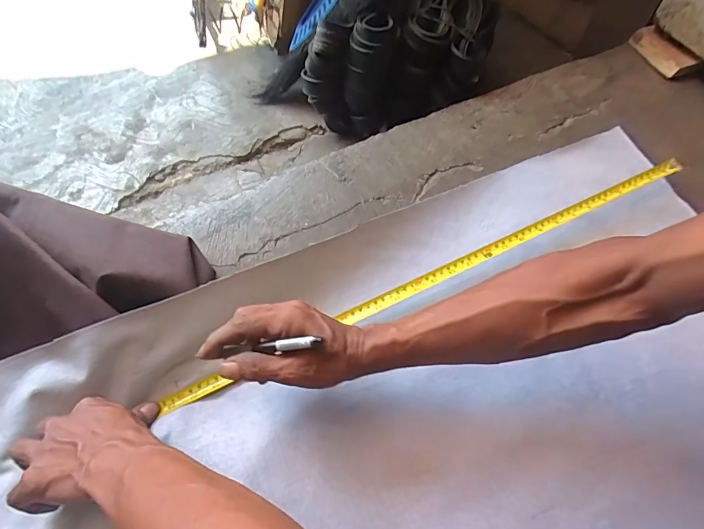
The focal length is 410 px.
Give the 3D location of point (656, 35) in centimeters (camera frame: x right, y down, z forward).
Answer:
(51.4, -38.6, 69.8)

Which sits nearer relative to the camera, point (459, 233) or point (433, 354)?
point (433, 354)

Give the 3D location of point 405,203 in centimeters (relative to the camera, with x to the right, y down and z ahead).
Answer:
(7.5, -8.5, 57.5)

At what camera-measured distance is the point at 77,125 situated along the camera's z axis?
32.52 inches

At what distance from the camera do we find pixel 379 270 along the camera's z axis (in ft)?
1.718

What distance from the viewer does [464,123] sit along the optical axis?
2.107ft

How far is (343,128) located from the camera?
77.4 centimetres

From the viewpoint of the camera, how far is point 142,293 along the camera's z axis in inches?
17.66

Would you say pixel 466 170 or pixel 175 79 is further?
pixel 175 79

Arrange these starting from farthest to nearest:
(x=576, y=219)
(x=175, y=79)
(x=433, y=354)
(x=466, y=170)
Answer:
(x=175, y=79), (x=466, y=170), (x=576, y=219), (x=433, y=354)

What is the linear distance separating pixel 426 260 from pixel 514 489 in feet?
0.896

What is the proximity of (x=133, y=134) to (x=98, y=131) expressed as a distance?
70 mm

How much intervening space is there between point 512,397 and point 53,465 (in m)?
0.440

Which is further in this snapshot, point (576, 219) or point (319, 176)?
point (319, 176)

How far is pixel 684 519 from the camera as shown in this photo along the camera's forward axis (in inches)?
15.69

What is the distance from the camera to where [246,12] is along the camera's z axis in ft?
3.056

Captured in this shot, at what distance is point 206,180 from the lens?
76.1cm

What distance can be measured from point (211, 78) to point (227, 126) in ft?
0.470

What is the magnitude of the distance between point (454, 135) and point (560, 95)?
19.4cm

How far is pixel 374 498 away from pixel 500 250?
0.316m

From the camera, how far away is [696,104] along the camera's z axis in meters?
0.633

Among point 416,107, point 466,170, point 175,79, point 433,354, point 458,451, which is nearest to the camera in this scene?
point 433,354

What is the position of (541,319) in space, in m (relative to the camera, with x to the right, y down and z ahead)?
(0.157, 0.045, 0.342)
